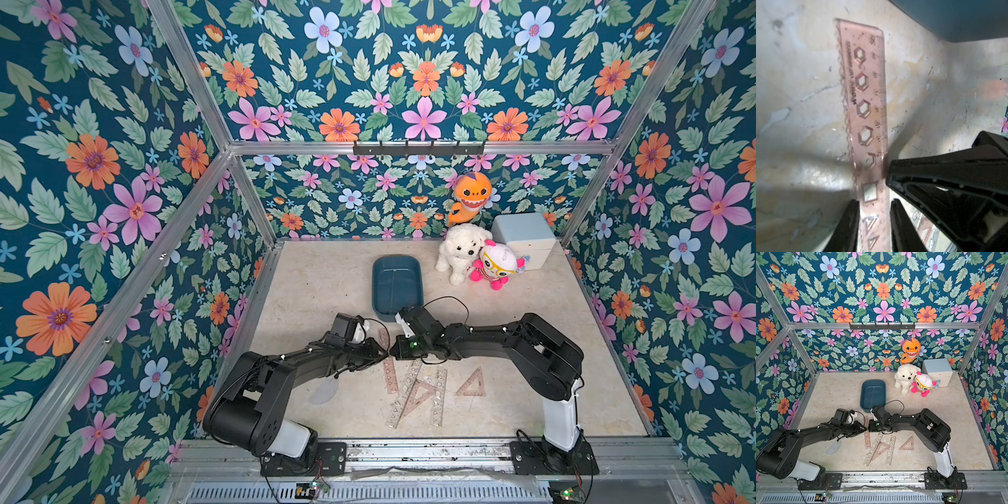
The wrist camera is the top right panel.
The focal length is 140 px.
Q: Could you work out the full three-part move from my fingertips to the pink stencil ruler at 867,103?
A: 0.6 cm left, 5.9 cm up and 2.4 cm forward
